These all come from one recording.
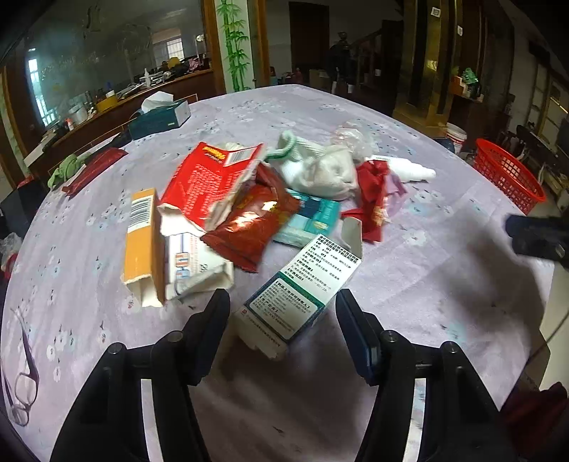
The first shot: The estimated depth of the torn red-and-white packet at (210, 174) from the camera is 0.18 metres.
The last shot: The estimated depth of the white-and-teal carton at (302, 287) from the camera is 0.12 metres.
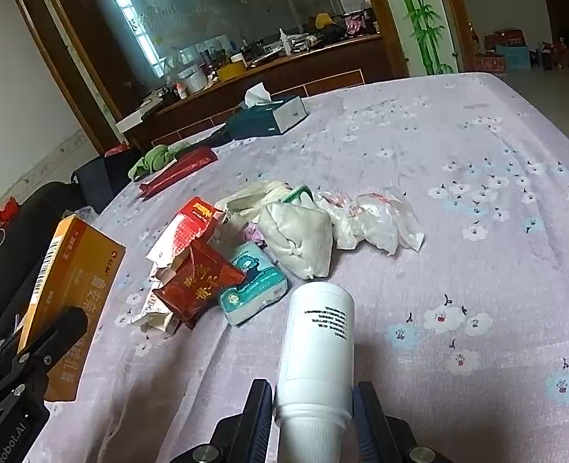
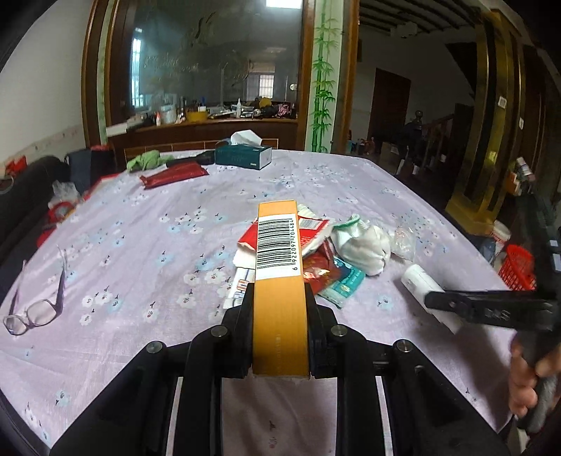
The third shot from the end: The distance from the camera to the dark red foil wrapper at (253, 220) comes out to 0.14 metres.
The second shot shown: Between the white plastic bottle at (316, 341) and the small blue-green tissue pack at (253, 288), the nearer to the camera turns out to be the white plastic bottle.
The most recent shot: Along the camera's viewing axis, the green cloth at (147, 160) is 0.54 metres out.
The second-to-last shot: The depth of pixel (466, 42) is 0.92 metres.
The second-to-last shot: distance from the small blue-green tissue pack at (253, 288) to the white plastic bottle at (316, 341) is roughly 0.14 metres
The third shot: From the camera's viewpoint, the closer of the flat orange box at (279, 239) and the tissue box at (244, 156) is the flat orange box.
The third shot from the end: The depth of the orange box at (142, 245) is 0.13 metres.
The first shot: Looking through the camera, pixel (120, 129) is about 0.74 metres away.
